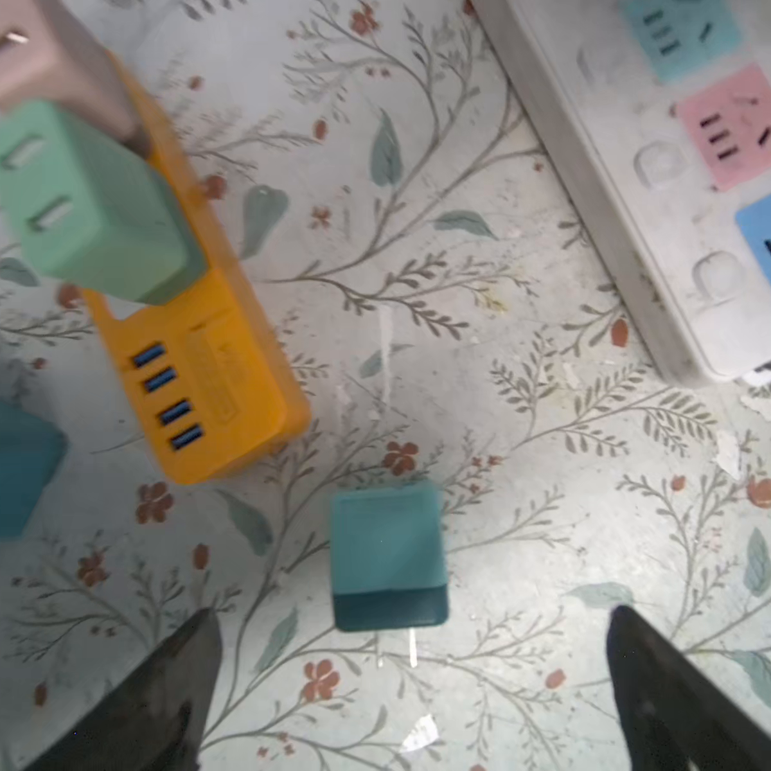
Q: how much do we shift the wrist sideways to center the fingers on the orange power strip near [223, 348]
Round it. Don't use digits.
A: seven centimetres to the left
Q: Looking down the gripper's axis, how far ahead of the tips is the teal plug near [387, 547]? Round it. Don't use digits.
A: five centimetres
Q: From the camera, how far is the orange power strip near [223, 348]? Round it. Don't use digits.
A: fifteen centimetres
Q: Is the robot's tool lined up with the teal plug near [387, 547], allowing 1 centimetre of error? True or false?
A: false
